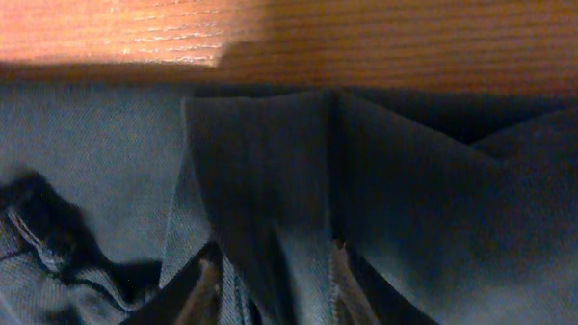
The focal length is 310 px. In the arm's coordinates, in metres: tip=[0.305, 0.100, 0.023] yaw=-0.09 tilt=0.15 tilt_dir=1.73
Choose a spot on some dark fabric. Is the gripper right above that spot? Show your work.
Dark fabric: pixel (179, 170)
Where the gripper would land: (274, 257)
Error right in the picture ≈ -0.030 m
Error up in the picture ≈ 0.026 m
Picture right, in the arm's axes = (cos(yaw), sin(yaw)) = (cos(-0.09), sin(-0.09)) = (0.996, -0.090)
Picture up, in the arm's axes = (-sin(yaw), cos(yaw)) = (0.090, 0.996)
Move = error right · picture right + error up · picture up = -0.030 · (0.996, -0.090) + 0.026 · (0.090, 0.996) = (-0.028, 0.029) m
New position = tip + move = (0.305, 0.100) + (-0.028, 0.029) = (0.277, 0.129) m
Length of the move = √((-0.028)² + 0.029²) = 0.040 m
Lined up (within 0.02 m)? 0.040 ≥ 0.02, so no
